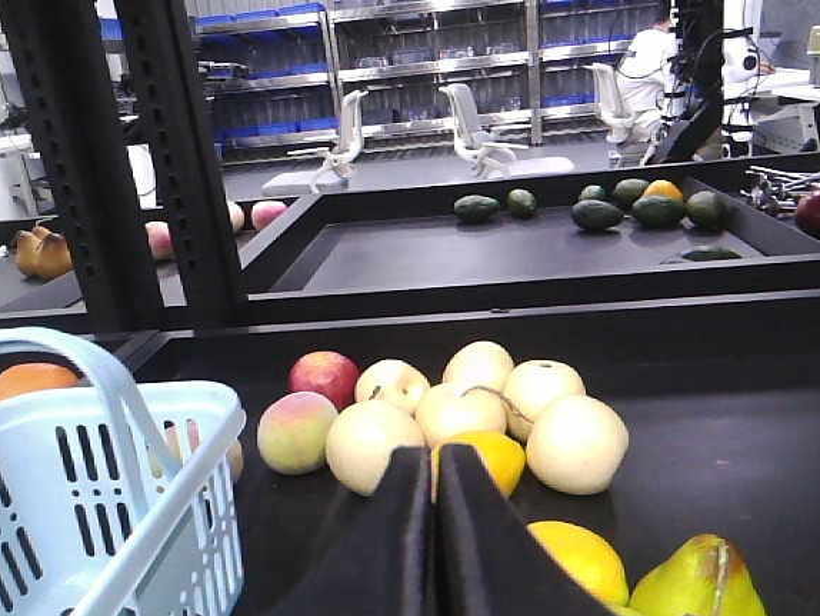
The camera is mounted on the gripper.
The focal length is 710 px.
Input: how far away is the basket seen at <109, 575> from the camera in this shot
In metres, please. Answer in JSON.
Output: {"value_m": 0.318}
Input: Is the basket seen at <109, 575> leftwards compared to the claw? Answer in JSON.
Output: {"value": true}
